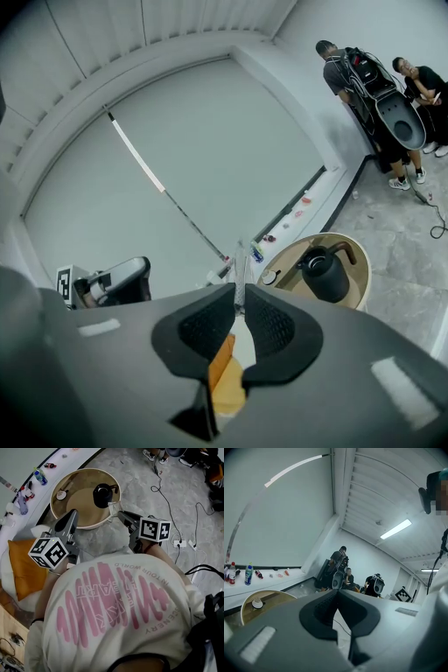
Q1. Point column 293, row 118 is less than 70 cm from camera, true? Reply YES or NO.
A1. NO

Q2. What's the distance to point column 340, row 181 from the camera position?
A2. 117.7 cm

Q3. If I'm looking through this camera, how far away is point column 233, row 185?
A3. 116.6 cm

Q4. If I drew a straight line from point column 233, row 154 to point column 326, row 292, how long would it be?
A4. 123.6 cm

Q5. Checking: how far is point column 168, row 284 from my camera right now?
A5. 110.4 cm

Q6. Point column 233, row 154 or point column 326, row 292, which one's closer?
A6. point column 326, row 292

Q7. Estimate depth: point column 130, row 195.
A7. 101.6 cm

